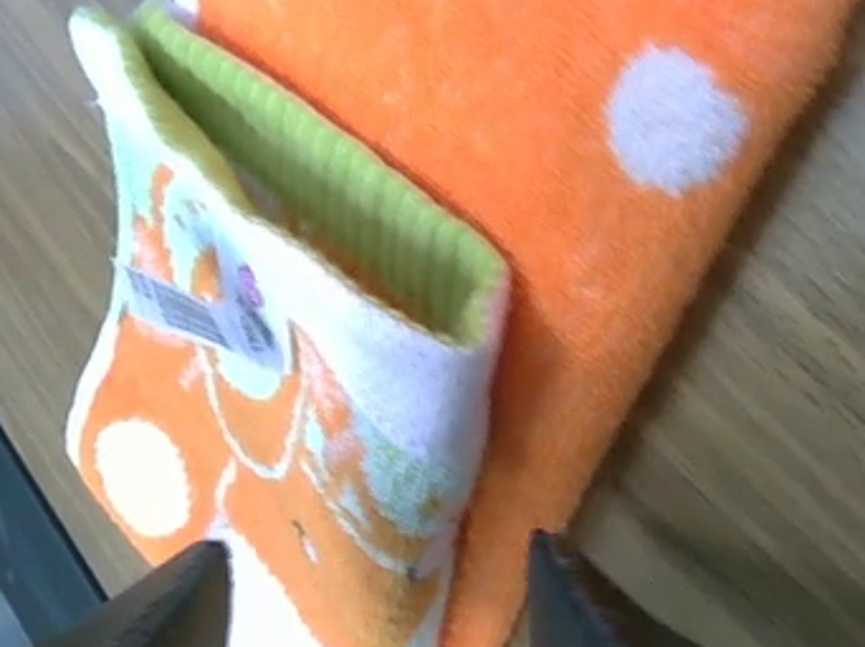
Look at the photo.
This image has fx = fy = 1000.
Question: How far in the gripper's pointing direction does the towel at (x=287, y=385) lie beyond the fingertips? Tell me briefly.
Answer: About 1.7 inches along the axis.

Question: Which side would I find the towel at (x=287, y=385) on relative to my fingers, left or right? Tell me briefly.
Answer: Confirmed: left.

